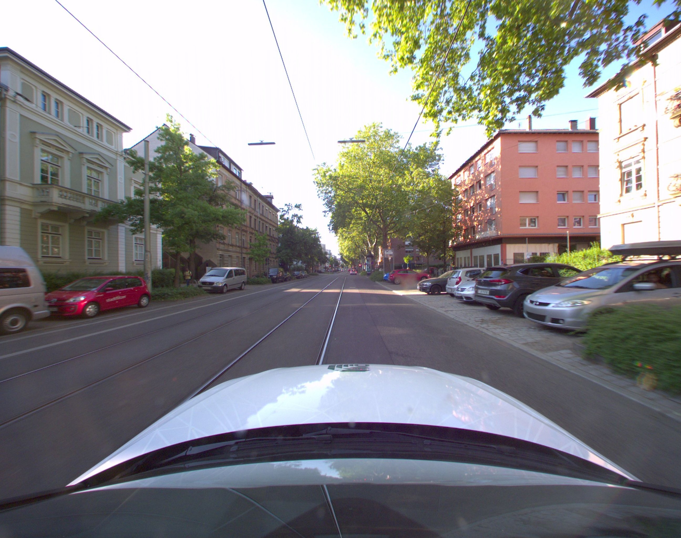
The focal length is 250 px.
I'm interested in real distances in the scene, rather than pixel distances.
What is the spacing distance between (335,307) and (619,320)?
804 cm

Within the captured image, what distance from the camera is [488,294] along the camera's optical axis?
8.24m

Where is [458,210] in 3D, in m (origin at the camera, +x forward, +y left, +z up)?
(32.73, -14.50, 7.29)

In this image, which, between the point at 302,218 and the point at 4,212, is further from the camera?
the point at 302,218

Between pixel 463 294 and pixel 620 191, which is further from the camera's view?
pixel 620 191

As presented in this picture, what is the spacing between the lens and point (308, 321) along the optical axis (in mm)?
7435

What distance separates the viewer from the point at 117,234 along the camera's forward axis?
17469 mm

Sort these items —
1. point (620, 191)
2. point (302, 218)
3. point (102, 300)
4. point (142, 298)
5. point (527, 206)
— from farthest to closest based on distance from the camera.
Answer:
point (302, 218)
point (527, 206)
point (620, 191)
point (142, 298)
point (102, 300)

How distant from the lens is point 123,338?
19.4 feet

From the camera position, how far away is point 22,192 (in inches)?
487

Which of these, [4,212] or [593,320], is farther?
[4,212]

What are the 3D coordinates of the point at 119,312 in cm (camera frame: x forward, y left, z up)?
(1045, 926, -182)

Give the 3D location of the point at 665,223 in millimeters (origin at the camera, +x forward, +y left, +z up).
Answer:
(13626, -17099, 2310)

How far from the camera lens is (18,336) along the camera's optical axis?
6.74m

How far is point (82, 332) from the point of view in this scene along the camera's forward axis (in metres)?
6.79

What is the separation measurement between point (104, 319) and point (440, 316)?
459 inches

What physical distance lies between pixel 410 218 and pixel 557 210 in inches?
659

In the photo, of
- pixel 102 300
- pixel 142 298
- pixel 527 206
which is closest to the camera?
pixel 102 300

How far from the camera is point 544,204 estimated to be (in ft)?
93.2

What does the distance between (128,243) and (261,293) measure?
11.0 metres

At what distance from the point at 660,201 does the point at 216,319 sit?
22.3 m

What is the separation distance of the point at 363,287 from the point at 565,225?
2543 centimetres

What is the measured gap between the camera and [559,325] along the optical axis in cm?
559
